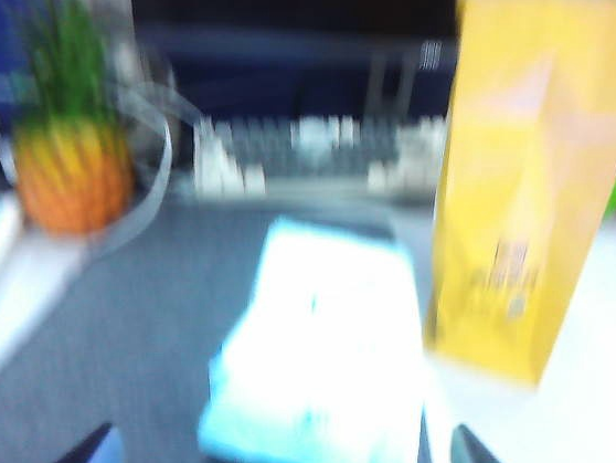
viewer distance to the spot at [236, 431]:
266 millimeters.
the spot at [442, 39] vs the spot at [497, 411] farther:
The spot at [442, 39].
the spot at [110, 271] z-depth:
432 millimeters.
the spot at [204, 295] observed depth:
415 millimeters.
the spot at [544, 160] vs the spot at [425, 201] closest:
The spot at [544, 160].
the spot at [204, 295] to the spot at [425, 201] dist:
311 millimeters.
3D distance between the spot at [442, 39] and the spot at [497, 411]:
394 millimeters.
